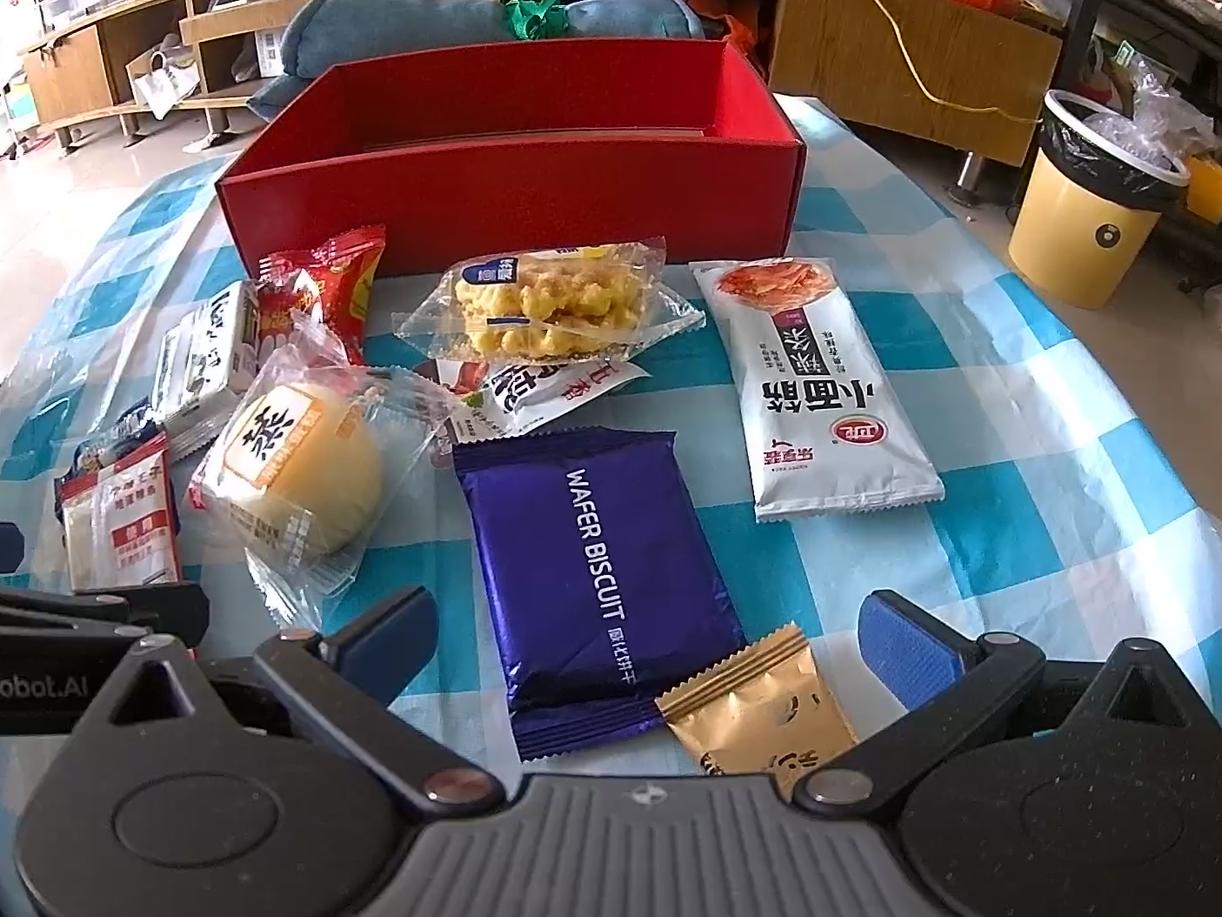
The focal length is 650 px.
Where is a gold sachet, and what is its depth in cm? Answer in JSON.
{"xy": [754, 709], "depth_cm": 17.7}
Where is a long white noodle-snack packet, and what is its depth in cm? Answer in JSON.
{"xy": [825, 396], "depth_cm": 23.1}
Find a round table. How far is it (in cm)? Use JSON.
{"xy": [1077, 448], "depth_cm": 25.0}
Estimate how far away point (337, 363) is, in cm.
20.8
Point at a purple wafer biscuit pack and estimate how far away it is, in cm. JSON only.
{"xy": [594, 579], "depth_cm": 19.4}
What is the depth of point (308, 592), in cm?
19.3
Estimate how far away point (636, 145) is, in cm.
25.6
